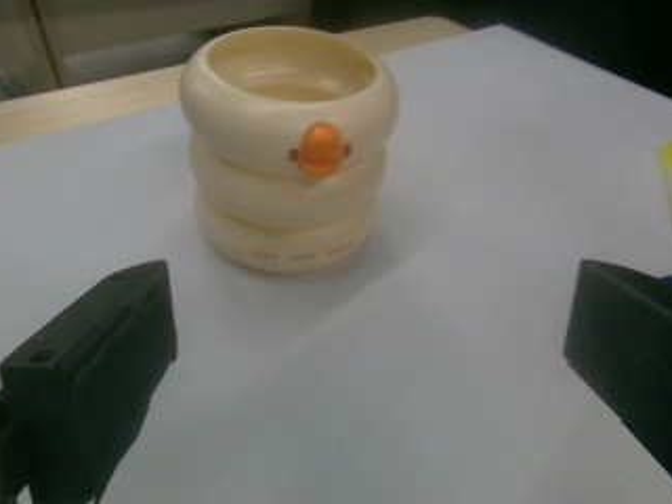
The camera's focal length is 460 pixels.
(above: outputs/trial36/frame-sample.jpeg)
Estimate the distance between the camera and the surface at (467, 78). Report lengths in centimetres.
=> Roughly 45.2 centimetres.
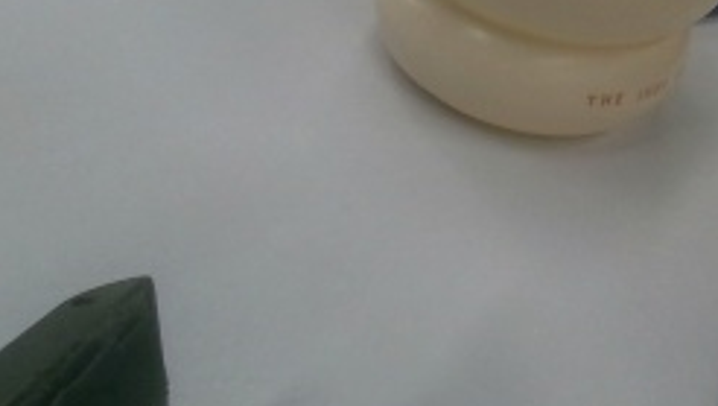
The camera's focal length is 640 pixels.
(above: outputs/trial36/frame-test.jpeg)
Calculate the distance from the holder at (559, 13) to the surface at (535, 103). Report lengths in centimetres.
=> Roughly 2.7 centimetres.
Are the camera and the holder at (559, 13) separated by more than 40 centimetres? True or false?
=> False.
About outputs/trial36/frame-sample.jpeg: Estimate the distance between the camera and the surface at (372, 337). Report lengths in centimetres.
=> Roughly 22.8 centimetres.
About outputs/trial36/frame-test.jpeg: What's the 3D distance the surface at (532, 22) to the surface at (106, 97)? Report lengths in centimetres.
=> Roughly 12.2 centimetres.
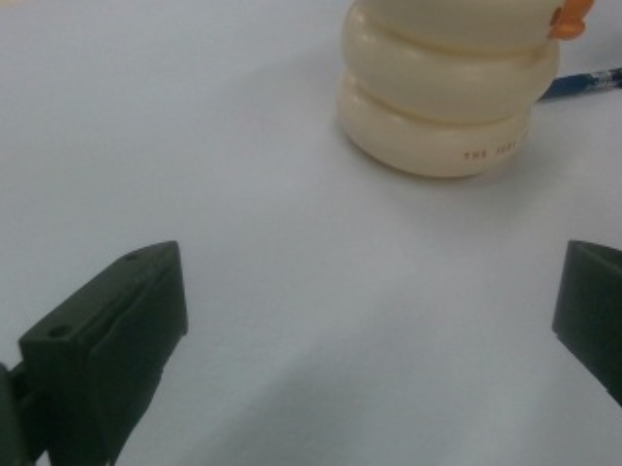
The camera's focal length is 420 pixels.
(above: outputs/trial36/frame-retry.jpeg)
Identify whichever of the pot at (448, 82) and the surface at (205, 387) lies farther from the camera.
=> The pot at (448, 82).
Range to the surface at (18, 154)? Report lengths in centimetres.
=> Roughly 21.6 centimetres.
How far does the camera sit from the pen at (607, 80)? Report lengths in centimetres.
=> Roughly 27.8 centimetres.
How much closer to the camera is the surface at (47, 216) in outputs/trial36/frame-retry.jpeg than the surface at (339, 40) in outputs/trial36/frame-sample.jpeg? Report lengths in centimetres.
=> 4.9 centimetres.
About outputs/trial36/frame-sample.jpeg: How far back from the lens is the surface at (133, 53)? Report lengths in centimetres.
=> Roughly 158.0 centimetres.
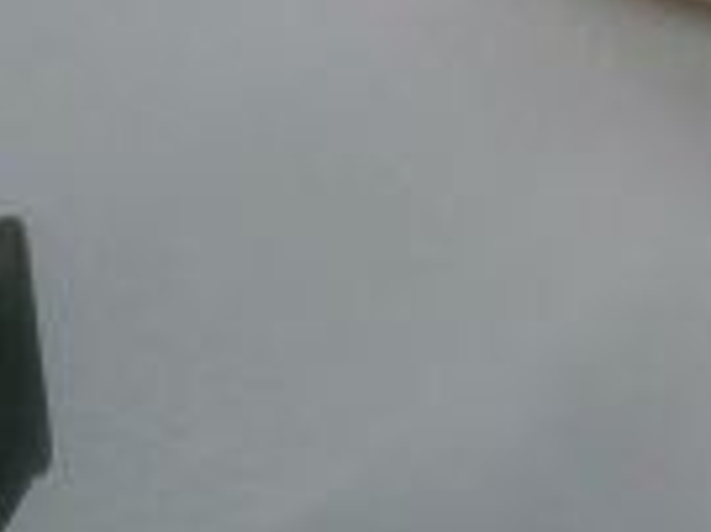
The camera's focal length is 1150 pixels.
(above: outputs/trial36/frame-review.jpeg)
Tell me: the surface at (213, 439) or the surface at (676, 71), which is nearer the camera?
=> The surface at (213, 439).
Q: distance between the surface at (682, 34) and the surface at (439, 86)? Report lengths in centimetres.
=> Roughly 4.9 centimetres.
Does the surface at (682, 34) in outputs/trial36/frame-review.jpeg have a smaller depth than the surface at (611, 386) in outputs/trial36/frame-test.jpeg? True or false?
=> False.
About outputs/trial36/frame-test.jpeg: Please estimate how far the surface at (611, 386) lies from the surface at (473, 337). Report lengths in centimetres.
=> Roughly 3.4 centimetres.
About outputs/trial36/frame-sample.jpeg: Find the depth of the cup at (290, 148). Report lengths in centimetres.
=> Roughly 18.3 centimetres.
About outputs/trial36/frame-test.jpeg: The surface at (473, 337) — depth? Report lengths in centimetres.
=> Roughly 14.8 centimetres.
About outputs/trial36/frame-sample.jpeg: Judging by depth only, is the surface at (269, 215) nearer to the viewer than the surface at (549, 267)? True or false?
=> True.
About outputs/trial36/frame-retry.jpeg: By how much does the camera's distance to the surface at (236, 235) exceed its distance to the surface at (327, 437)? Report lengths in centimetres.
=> Roughly 5.3 centimetres.
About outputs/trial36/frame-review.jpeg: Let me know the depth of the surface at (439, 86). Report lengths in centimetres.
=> Roughly 19.4 centimetres.
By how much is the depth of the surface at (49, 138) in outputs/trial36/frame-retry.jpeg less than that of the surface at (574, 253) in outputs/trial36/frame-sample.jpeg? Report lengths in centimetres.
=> 6.6 centimetres.
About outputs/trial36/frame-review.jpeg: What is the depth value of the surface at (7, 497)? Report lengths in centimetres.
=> Roughly 8.7 centimetres.
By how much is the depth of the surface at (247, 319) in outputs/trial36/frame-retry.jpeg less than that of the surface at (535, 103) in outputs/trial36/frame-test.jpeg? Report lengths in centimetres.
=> 2.4 centimetres.
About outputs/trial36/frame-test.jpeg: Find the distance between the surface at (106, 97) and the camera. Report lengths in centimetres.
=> Roughly 19.1 centimetres.
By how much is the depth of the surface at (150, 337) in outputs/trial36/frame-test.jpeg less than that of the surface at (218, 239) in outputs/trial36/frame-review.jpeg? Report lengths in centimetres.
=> 8.7 centimetres.
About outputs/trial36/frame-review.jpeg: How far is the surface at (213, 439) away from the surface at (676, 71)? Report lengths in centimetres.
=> Roughly 10.6 centimetres.
